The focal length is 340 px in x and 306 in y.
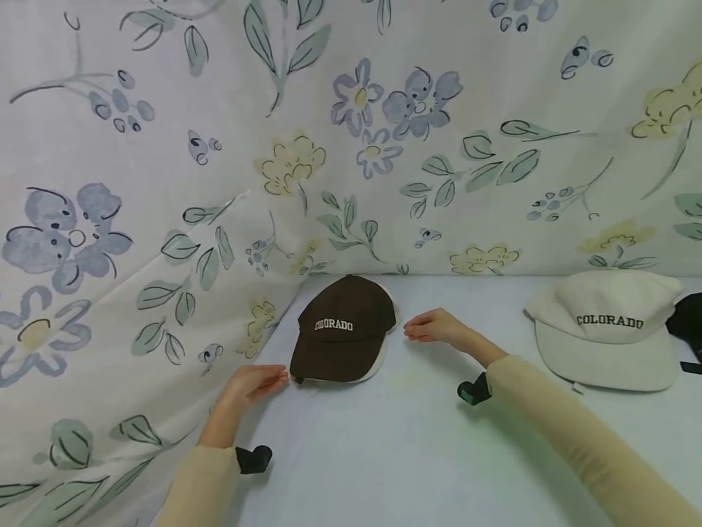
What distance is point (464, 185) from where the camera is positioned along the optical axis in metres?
0.566

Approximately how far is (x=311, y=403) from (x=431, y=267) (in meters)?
0.390

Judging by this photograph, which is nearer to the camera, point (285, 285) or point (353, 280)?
point (353, 280)

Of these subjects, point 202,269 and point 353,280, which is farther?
point 353,280

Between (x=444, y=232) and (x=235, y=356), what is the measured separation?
1.511ft

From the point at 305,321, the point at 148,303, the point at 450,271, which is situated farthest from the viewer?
the point at 450,271

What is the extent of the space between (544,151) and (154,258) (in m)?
0.571

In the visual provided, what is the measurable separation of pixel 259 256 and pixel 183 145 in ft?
0.809

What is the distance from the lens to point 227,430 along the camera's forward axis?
439 millimetres

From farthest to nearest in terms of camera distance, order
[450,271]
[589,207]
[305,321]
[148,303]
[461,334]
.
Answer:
1. [450,271]
2. [305,321]
3. [589,207]
4. [461,334]
5. [148,303]

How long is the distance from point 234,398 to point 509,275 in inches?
22.54

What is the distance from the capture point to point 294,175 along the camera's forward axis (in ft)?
1.910

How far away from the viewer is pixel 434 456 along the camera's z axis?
0.458 m

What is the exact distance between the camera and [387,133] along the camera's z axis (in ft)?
1.728

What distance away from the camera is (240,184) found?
0.571m

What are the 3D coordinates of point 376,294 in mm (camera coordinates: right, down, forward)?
(48, 64, 630)

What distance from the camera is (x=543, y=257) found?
0.649 metres

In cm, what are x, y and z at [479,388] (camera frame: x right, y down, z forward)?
(17.1, 18.5, 45.1)

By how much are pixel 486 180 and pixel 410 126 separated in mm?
157

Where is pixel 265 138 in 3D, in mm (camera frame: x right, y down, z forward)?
(-138, -223, 556)

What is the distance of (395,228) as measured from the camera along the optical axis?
0.687 m

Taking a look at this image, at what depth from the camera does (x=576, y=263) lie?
2.089 feet

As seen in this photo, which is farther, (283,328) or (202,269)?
(283,328)
